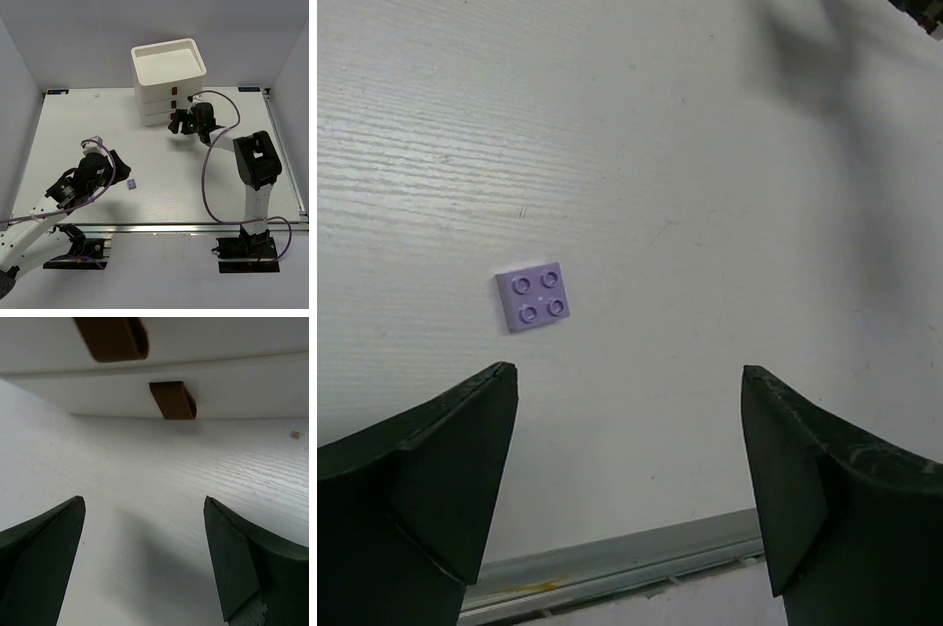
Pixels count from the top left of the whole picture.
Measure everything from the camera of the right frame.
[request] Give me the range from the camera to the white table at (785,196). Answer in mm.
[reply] It's roughly 392 mm from the lens.
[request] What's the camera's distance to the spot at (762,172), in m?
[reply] Around 0.38 m.
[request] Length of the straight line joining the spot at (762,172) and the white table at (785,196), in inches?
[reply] 1 in
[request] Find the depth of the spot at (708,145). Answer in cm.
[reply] Looks like 36 cm.
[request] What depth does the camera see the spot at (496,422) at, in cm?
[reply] About 13 cm.
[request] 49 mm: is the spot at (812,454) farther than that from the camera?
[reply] yes
